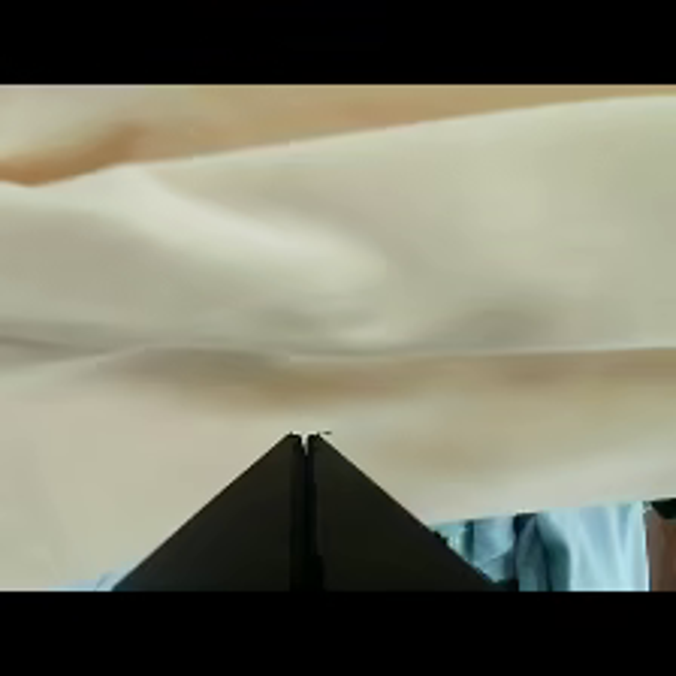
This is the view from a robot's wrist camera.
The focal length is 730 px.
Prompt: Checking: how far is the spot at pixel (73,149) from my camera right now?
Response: 25.3 centimetres.

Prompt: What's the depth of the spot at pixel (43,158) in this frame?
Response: 24.6 centimetres.

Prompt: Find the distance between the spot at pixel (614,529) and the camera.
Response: 55.4 centimetres.

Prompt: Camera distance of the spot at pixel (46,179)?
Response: 24.8 centimetres.

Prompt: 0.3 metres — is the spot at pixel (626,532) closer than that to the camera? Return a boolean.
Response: False

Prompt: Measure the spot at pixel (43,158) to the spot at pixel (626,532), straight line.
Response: 50.7 centimetres.

